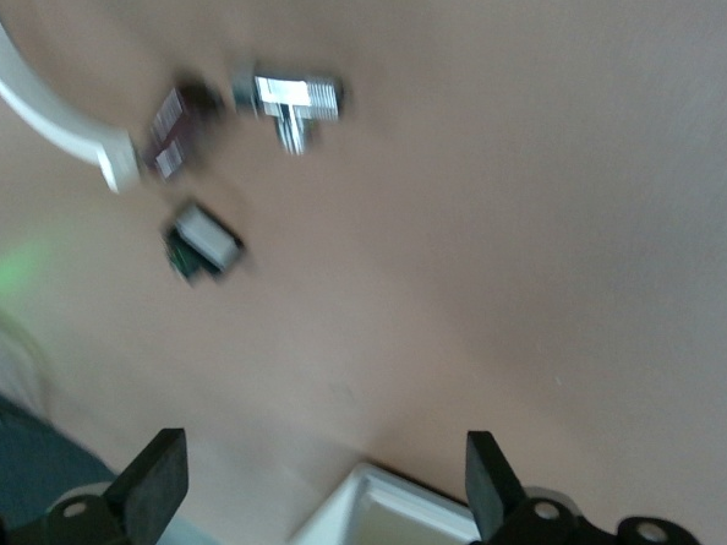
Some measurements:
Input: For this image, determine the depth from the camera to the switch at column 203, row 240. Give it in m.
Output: 0.325
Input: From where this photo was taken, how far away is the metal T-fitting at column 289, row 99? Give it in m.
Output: 0.249
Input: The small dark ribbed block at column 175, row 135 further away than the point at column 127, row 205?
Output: No.
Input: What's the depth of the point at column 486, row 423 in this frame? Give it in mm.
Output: 401
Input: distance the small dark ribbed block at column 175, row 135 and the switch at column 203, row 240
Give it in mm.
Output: 78
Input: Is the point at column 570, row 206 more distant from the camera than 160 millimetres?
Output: Yes.
